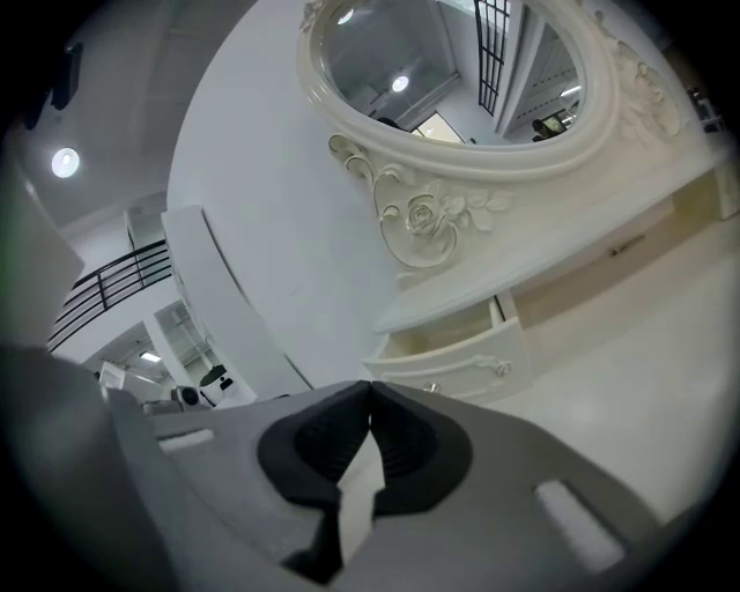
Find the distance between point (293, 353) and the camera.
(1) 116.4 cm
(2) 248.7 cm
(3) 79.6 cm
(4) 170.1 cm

3

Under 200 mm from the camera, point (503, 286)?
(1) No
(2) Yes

2

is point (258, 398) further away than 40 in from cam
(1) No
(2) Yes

1

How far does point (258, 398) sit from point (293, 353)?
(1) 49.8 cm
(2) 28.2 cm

2

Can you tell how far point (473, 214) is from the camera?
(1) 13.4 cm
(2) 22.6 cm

2

